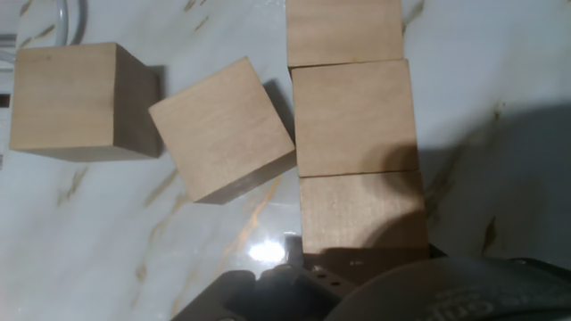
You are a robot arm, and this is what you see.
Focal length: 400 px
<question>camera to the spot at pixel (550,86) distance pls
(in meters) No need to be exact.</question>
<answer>0.25 meters</answer>
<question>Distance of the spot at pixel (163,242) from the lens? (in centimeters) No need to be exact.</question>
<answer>26 centimeters</answer>
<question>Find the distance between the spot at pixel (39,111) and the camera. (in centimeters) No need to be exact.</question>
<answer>22 centimeters</answer>
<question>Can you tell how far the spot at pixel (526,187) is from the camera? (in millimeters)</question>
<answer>248 millimeters</answer>
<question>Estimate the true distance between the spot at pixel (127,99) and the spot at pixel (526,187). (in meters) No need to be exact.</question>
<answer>0.24 meters</answer>
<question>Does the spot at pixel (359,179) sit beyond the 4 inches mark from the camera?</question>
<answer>Yes</answer>
